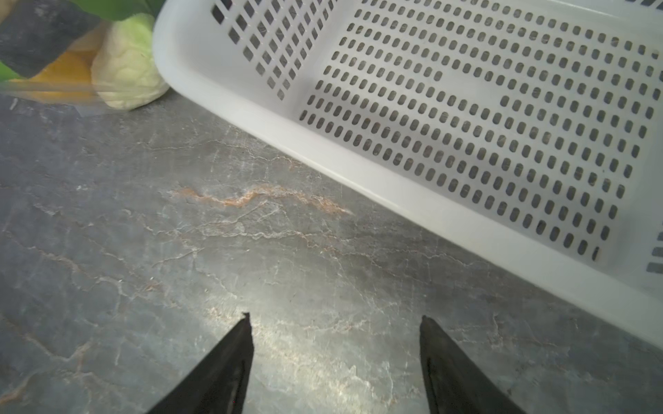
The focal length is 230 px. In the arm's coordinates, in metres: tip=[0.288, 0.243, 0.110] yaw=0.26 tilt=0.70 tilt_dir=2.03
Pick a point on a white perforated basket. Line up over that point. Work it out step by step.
White perforated basket: at (358, 171)
Spot straight below the gripper: (351, 293)
Offset right in the picture: about 0.012 m
Offset up in the picture: about 0.061 m
Picture right, in the arm's axes = (cos(yaw), sin(yaw)) = (cos(0.26), sin(0.26)) = (0.966, 0.257)
Picture up, in the arm's axes = (-sin(yaw), cos(yaw)) = (-0.257, 0.966)
Move = offset right * picture right + offset up * picture up = 0.012 * (0.966, 0.257) + 0.061 * (-0.257, 0.966) = (-0.004, 0.062) m
Target = tip + move = (0.288, 0.243) + (-0.004, 0.062) = (0.284, 0.305) m
Length of the move = sqrt((-0.004)^2 + 0.062^2) = 0.062 m
Lined up before the move (within 0.02 m)? 0.062 >= 0.02, so no
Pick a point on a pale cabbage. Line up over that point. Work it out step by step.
Pale cabbage: at (125, 65)
Spot straight below the gripper: (351, 293)
Offset right in the picture: about -0.202 m
Offset up in the picture: about 0.188 m
Picture right, in the arm's axes = (cos(yaw), sin(yaw)) = (cos(0.26), sin(0.26)) = (0.966, 0.257)
Picture up, in the arm's axes = (-sin(yaw), cos(yaw)) = (-0.257, 0.966)
Move = offset right * picture right + offset up * picture up = -0.202 * (0.966, 0.257) + 0.188 * (-0.257, 0.966) = (-0.243, 0.130) m
Target = tip + move = (0.288, 0.243) + (-0.243, 0.130) = (0.045, 0.373) m
Length of the move = sqrt((-0.243)^2 + 0.130^2) = 0.276 m
Lined up before the move (within 0.02 m)? 0.276 >= 0.02, so no
